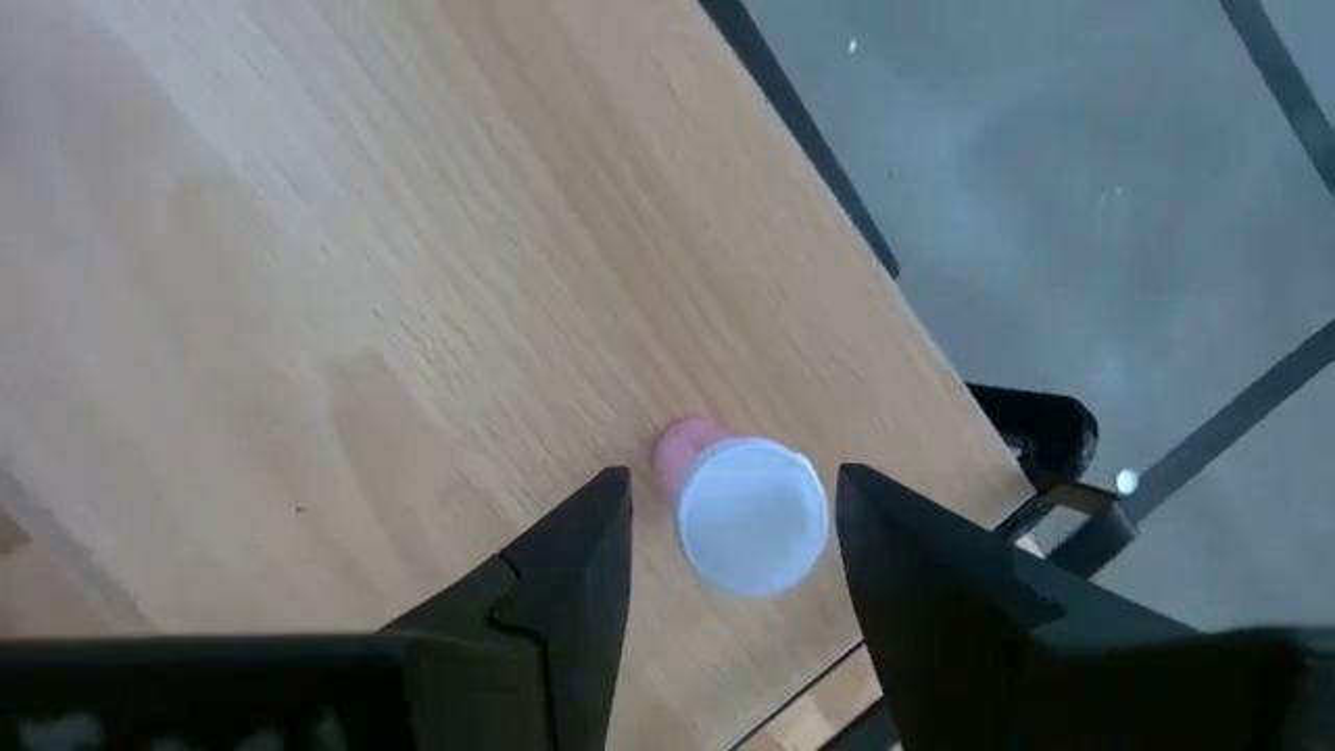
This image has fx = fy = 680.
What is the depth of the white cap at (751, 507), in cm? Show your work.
True size ~ 2.7 cm
Edges: (751, 437), (751, 595)
Apparent size = 595 - 437 = 158 px
Depth = focal length * true size / apparent size = 680 * 2.7 / 158 = 11.6 cm
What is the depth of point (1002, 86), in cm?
122.7
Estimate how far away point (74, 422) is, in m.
0.153
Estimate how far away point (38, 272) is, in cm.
15.1
